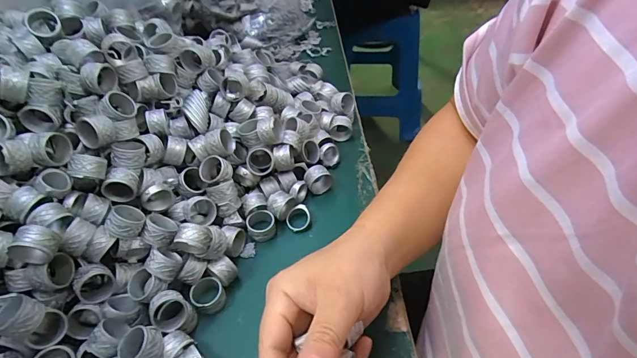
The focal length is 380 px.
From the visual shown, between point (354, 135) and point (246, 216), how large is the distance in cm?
17.3

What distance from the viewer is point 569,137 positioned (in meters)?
0.175

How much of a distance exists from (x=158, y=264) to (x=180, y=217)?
0.195 ft

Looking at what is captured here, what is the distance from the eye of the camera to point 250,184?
0.396 meters

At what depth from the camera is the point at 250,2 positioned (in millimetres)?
563

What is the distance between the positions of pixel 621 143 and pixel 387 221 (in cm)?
15.1

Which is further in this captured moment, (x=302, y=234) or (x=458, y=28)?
(x=458, y=28)

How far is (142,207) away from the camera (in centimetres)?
34.8

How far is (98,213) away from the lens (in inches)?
12.46

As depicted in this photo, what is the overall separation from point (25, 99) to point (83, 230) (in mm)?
120

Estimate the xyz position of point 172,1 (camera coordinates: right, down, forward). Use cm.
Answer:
(-19.0, -23.1, 49.2)

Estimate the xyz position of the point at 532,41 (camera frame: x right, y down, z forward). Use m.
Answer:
(0.118, -0.076, 0.209)

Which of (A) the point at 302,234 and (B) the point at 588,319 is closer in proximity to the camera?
(B) the point at 588,319

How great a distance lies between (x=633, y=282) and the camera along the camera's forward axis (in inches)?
5.78

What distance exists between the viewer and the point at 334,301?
22.3 cm

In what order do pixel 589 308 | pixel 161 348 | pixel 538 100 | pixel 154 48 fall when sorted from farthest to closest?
pixel 154 48 → pixel 161 348 → pixel 538 100 → pixel 589 308

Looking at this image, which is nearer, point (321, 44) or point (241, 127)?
point (241, 127)

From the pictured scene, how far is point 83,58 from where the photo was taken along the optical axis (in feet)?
1.139

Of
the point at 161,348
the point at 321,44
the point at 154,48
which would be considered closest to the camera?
the point at 161,348

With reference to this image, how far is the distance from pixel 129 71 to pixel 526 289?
1.195 feet

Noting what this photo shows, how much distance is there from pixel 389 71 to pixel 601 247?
147.3 centimetres

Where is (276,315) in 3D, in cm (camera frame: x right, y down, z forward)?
(-2.6, 8.5, 23.5)

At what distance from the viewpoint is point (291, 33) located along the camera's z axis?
608 mm
